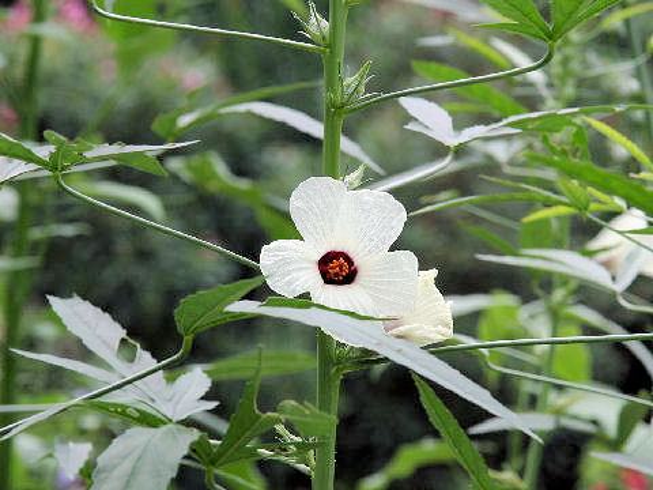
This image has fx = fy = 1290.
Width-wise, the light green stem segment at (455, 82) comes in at 0.003 m.
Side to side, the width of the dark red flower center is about 0.020 m.
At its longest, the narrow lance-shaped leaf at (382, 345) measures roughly 0.140 m.
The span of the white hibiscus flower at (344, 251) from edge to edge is 0.073 m.
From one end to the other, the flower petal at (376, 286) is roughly 0.052 m.
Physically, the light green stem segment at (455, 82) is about 0.108 m in length.
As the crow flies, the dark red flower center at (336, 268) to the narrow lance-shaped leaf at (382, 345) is 0.110 m.
